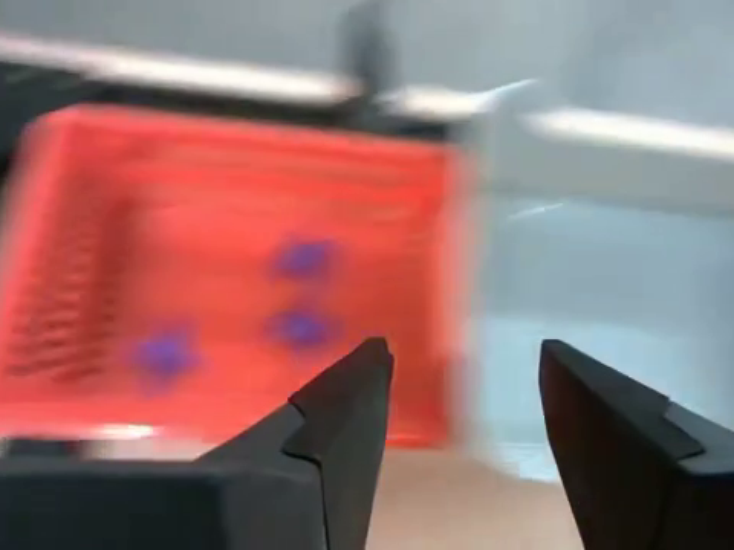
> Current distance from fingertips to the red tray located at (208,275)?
Approximately 150 mm.
